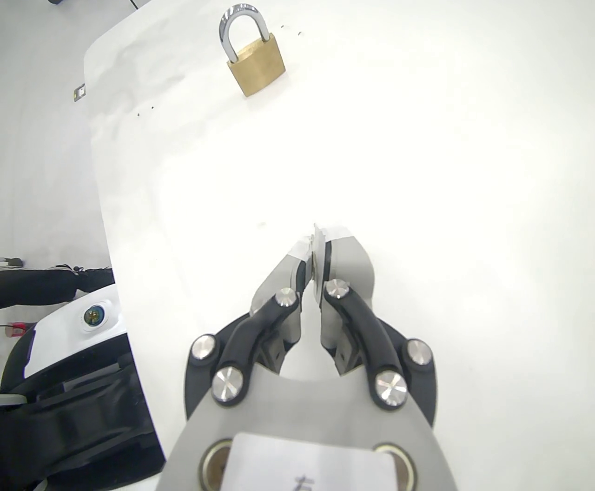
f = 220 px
Question: Depth reading at point (487, 157), in centimeters? Leave out the unit.
Answer: 15.3

Question: Calculate the distance from point (411, 283) to point (84, 192). Report lengths in centimeters. Leave out the unit.
Answer: 182.9

Question: Determine whether point (411, 283) or point (208, 129) is closer to the camera.
Answer: point (411, 283)

Question: In this picture, how far from the camera is point (69, 144), in centimeters? Leave out the unit.
Answer: 138.7

Question: How far from the camera would you say point (490, 143) is, in centimeters? Leave out the unit.
Answer: 15.5

Question: How far is it from point (68, 200) over to point (69, 144), in centimeters? Leave out the unit.
Answer: 44.0

